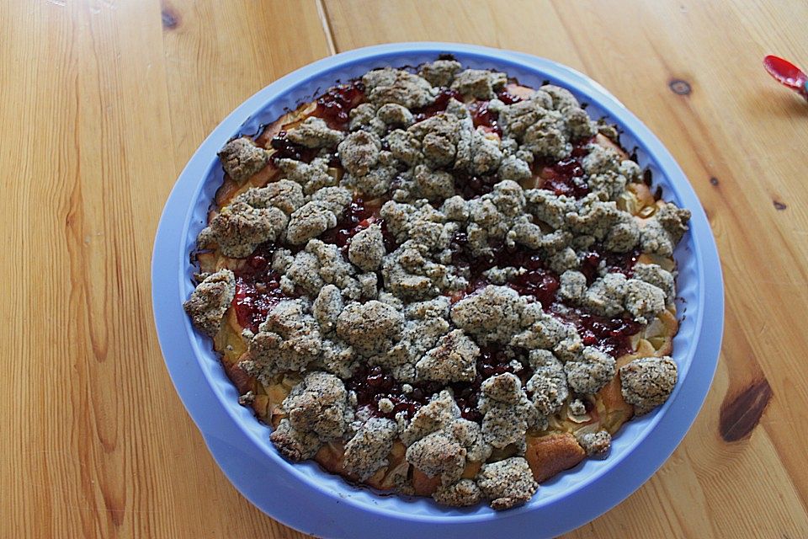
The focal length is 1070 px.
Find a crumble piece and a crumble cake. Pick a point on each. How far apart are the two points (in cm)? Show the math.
Crumble piece: pixel (242, 229), depth ~ 58.1 cm
Crumble cake: pixel (442, 285), depth ~ 57.5 cm
Gap across the image ~ 11.2 cm
Depth gap = 58.1 - 57.5 = 0.6 cm
Distance = sqrt(gap across the image**2 + depth gap**2) = sqrt(11.2**2 + 0.6**2) = 11.2 cm
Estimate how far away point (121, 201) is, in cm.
68.4
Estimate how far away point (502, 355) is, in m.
0.559
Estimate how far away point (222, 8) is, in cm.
76.8
